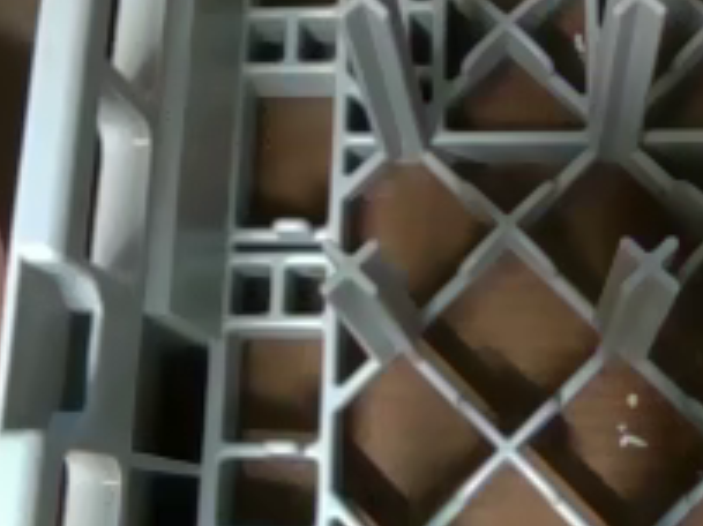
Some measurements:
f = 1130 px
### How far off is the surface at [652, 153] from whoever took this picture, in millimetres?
approximately 280 mm

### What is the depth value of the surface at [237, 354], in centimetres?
approximately 28.6 cm

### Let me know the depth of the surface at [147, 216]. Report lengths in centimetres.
approximately 24.2 cm

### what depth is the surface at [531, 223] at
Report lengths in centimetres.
approximately 28.1 cm

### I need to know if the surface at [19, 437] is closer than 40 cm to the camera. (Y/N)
Y

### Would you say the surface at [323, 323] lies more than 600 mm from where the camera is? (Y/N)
N

